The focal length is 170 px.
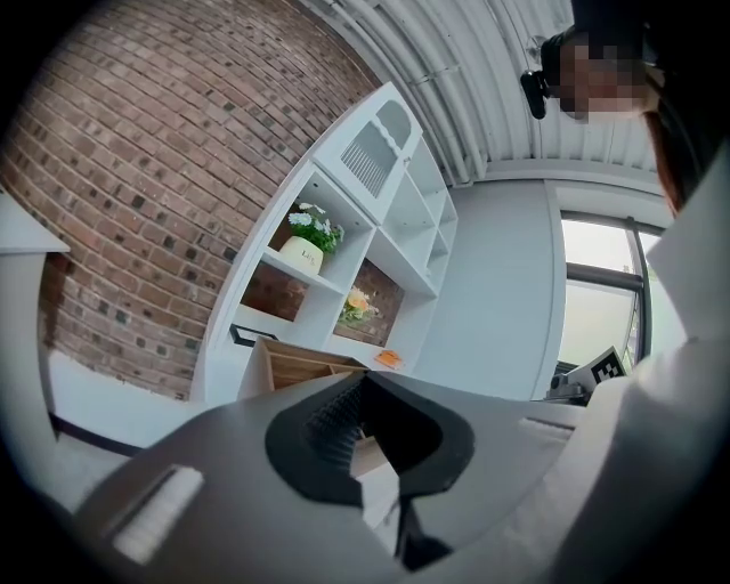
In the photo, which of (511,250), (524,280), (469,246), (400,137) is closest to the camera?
(400,137)

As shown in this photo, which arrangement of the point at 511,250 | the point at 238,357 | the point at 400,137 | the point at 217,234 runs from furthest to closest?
the point at 511,250, the point at 400,137, the point at 217,234, the point at 238,357

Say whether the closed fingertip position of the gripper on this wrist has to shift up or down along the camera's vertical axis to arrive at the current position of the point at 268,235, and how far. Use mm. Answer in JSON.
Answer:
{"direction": "up", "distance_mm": 171}

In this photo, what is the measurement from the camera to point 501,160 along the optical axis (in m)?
1.290

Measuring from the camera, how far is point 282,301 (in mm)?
687

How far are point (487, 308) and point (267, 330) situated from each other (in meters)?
1.327

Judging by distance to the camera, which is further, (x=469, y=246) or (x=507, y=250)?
(x=469, y=246)

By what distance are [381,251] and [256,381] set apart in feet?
2.243

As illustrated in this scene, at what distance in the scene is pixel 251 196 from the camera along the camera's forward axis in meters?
0.529

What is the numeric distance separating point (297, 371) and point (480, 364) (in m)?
1.206

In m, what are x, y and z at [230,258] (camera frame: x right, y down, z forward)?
(-0.480, -0.109, 0.523)

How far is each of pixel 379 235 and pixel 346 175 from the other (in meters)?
0.254

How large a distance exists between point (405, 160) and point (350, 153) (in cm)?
29.0

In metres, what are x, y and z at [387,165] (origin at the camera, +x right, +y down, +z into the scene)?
(0.082, -0.451, 0.551)

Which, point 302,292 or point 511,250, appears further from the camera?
point 511,250

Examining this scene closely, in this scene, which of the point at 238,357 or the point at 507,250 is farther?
the point at 507,250

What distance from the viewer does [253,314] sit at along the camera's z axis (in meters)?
0.539

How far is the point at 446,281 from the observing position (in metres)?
1.337

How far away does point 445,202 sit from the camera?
104.9 cm

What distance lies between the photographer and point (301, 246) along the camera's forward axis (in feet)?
1.462

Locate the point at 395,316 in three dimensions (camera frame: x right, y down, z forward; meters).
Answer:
(0.228, 0.209, 1.270)

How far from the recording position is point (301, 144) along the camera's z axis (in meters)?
0.607

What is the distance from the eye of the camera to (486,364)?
0.941 meters

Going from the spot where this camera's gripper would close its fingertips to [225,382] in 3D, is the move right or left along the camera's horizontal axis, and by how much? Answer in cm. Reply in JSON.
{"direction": "left", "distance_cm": 24.2}

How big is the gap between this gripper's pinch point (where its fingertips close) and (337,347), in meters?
0.758

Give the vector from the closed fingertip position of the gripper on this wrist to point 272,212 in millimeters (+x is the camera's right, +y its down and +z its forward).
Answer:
(-214, -222, 228)

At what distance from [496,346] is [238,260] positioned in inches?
54.95
